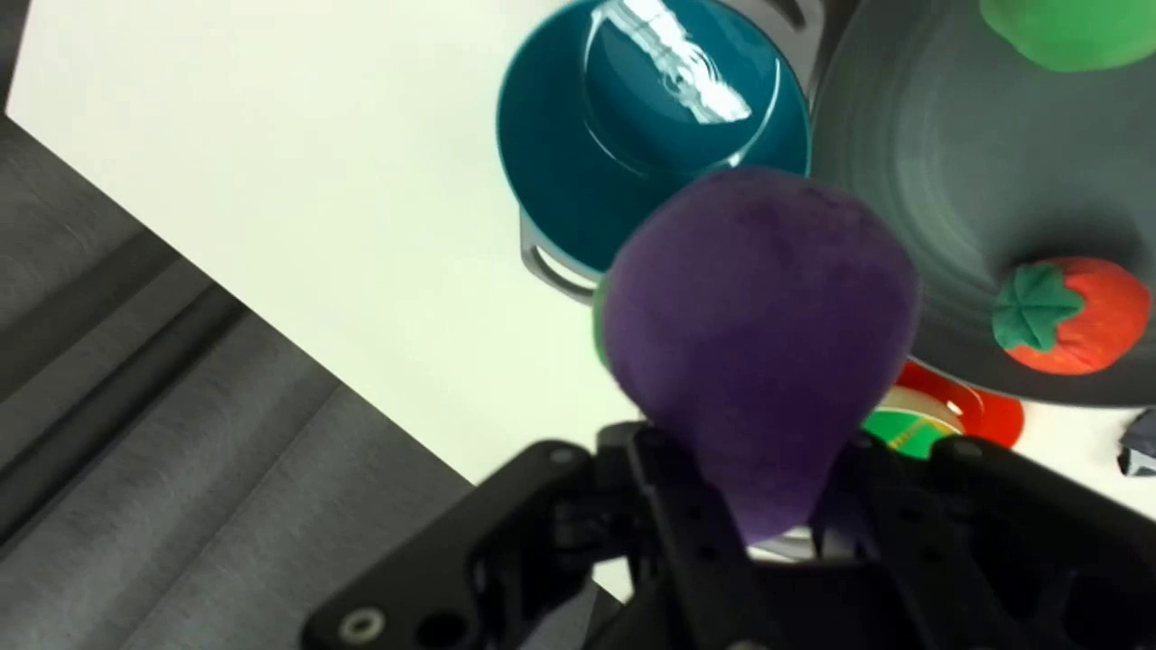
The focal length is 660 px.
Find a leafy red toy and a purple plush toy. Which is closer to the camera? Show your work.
Leafy red toy: pixel (1073, 303), depth ≈ 27.0 cm
Purple plush toy: pixel (760, 292), depth ≈ 11.7 cm
Comparison: 11.7 < 27.0
Answer: purple plush toy
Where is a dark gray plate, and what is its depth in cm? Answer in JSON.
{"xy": [993, 150], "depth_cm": 27.7}
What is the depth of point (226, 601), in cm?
85.1
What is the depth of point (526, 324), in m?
0.425
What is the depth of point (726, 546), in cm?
9.1
